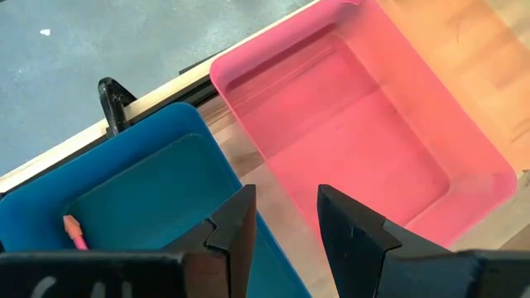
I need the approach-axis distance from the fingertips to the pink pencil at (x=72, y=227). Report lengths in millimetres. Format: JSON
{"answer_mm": 133}
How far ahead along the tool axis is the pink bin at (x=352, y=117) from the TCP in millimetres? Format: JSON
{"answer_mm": 212}
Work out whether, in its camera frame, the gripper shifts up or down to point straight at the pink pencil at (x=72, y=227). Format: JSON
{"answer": "down"}
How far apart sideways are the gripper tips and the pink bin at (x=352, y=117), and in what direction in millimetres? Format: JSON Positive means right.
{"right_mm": 89}
